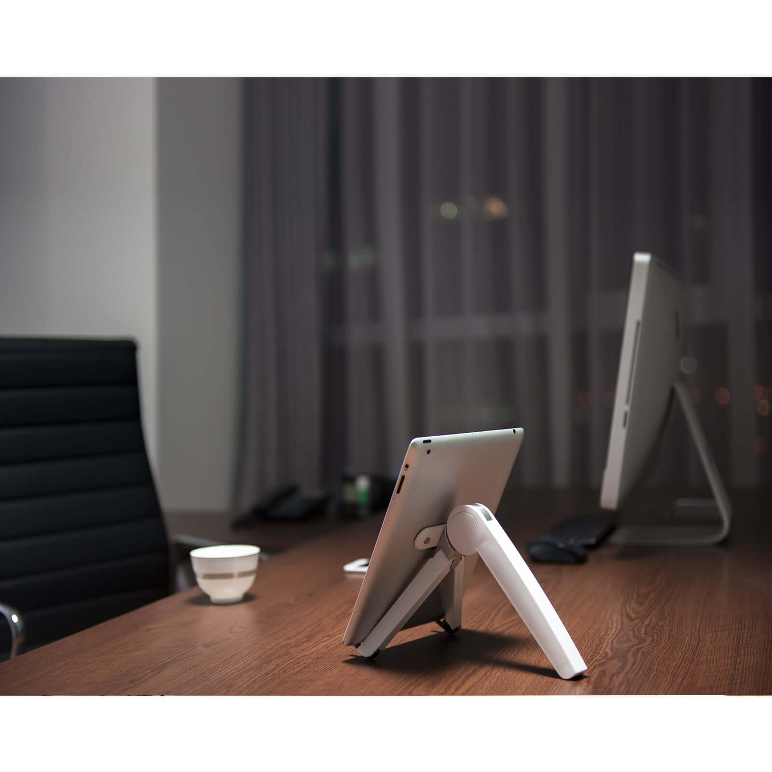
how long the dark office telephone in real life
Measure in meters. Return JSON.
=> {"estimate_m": 0.22}
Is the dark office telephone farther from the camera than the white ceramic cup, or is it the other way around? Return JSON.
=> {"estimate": "dark office telephone"}
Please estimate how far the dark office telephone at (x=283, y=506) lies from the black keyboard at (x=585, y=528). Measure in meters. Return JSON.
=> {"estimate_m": 0.77}
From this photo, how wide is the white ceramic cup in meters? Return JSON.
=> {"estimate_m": 0.09}
